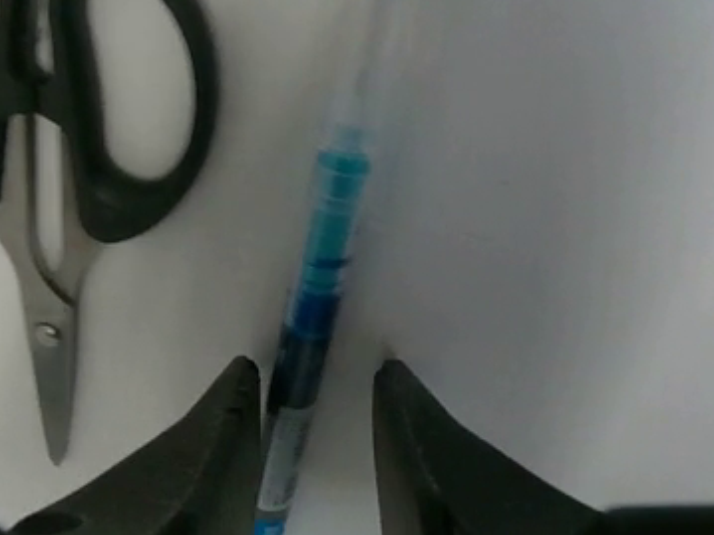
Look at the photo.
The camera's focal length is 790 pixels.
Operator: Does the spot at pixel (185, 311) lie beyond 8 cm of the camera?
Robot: yes
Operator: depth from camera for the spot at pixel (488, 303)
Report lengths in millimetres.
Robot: 138 mm
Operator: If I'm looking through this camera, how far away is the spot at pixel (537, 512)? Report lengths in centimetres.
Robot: 7.6 cm
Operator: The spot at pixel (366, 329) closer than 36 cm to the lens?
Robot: yes
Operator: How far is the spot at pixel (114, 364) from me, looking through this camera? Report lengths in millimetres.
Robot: 157 mm
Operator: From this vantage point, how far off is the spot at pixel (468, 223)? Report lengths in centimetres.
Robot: 13.0 cm
